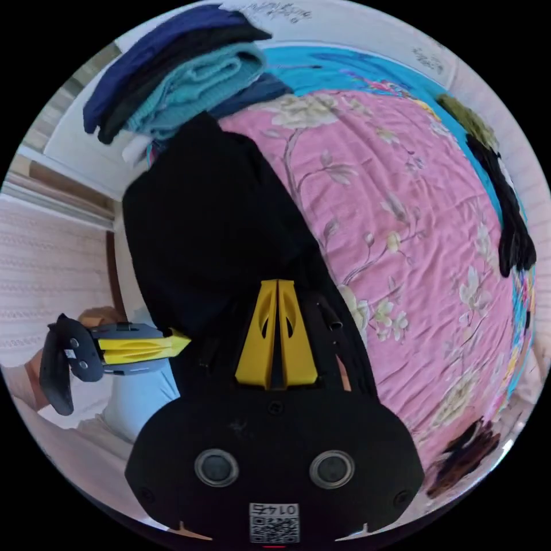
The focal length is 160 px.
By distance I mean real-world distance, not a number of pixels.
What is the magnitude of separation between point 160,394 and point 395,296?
43.9 centimetres

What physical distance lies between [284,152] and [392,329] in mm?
294

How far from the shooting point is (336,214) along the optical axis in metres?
0.186

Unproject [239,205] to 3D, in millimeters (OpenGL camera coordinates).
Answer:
(-45, 92, -180)

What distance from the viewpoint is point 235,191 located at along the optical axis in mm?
181

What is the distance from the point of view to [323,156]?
0.628 ft

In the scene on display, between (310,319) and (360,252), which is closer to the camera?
(310,319)

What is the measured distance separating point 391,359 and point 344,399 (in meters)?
0.206

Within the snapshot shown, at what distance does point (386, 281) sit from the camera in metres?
0.179

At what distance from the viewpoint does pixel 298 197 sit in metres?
0.190

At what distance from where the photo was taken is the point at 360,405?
0.042 metres

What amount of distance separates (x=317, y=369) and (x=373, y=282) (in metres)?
0.162

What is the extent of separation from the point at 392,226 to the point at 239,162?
228 mm

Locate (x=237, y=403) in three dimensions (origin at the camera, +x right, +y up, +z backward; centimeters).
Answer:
(-1.3, -4.2, -4.4)

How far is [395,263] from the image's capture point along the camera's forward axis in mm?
180

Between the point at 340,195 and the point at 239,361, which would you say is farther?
the point at 340,195

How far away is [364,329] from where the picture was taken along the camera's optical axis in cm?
18.3

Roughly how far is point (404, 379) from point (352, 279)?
7.49 inches

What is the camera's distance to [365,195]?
18.5 cm

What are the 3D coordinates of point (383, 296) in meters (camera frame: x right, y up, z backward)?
(0.139, -0.020, -0.181)

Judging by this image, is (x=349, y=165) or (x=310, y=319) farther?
(x=349, y=165)
